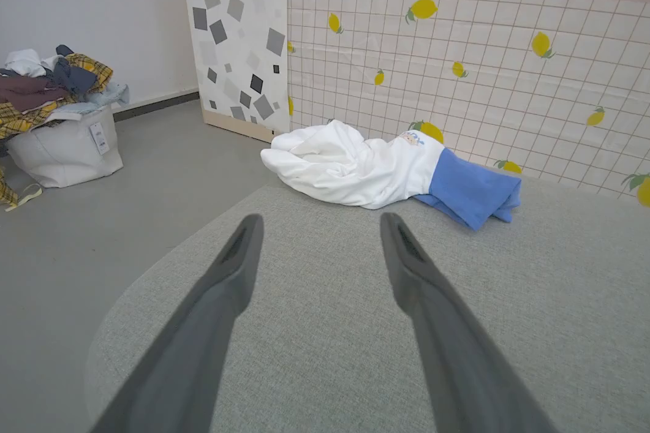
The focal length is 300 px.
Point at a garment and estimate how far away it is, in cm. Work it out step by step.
Position in the image: (29, 92)
Endpoints: (21, 111), (24, 77)
Apparent size = sqrt((24 - 21)^2 + (111 - 77)^2) = 34 px
Actual size: about 10.3 cm
Depth = focal length * actual size / apparent size = 300 * 10.3 / 34 = 90.9 cm
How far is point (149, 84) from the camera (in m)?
1.686
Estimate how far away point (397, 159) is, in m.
0.362
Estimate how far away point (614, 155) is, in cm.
74.8
